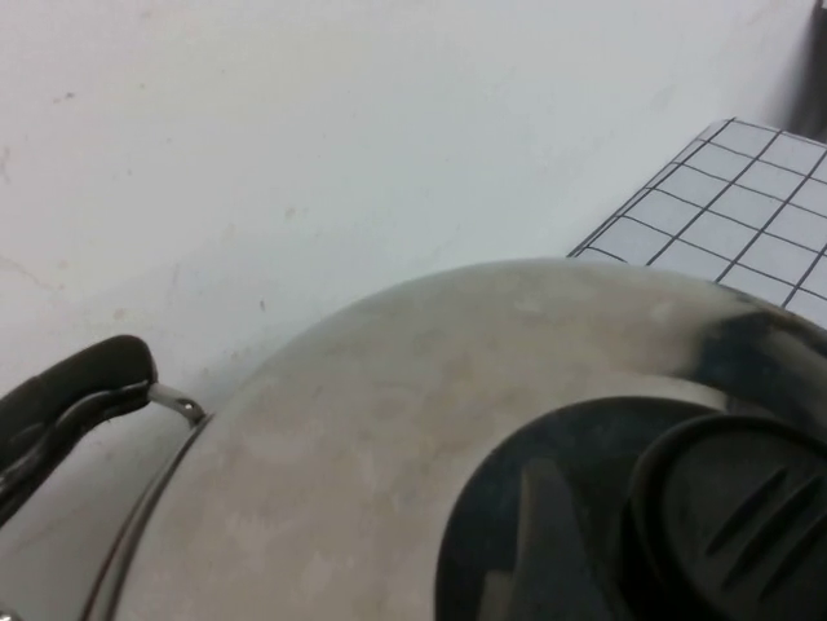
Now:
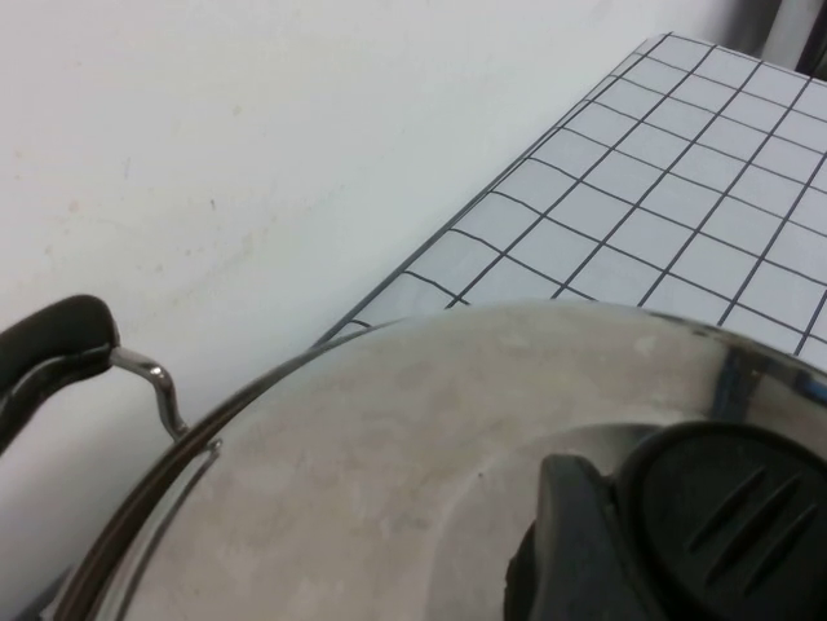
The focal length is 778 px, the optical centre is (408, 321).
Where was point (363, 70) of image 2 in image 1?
[420, 166]
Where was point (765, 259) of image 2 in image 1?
out of view
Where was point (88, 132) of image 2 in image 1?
[138, 238]
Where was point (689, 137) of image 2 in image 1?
[757, 226]
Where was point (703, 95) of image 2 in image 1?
[771, 180]
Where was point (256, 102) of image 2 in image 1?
[310, 202]
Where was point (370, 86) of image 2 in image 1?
[426, 181]
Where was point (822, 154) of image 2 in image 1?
out of view
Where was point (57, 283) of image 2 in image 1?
hidden
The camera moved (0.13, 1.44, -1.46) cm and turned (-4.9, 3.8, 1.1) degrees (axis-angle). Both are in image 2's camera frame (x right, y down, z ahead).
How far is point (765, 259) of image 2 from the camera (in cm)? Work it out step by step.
In image 1: out of view, so can't triangulate
Depth by eye ≈ 46.5 cm
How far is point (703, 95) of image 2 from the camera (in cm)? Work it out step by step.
In image 1: (771, 180)
Lens distortion: small
With the camera's turn undone = (771, 180) rotated by (4.9, -3.8, -1.1) degrees = (713, 109)
Parallax in y = 109 - 95 = 14 px
Pixels from centre = 109 - 321 = -212 px
Depth = (focal length × move down - pixels from centre × move ahead) / parallax = (778 × 1.44 - (-212) × (-1.46)) / 14 = (1120.32 - 309.52) / 14 = 810.8 / 14 = 57.9 cm
